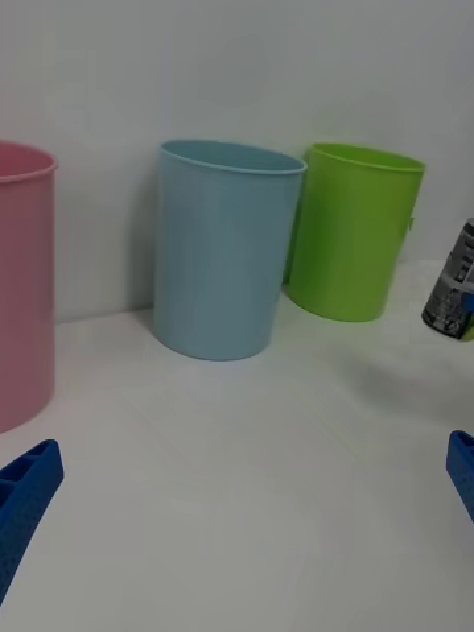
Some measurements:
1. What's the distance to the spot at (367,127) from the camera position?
73.4 cm
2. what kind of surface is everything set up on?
A plain, smooth white surface.
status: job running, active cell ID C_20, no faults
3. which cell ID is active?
C_20
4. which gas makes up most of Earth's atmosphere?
Nitrogen
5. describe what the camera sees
Pink, light blue and green bins stand in front of a pale wall, with a dark printed can at the right edge and blue gripper fingers at the lower corners.
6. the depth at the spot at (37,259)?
39.2 cm
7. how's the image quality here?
It's a bit soft and low in detail, with dull, even lighting.
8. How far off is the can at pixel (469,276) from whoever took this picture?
44.1 cm
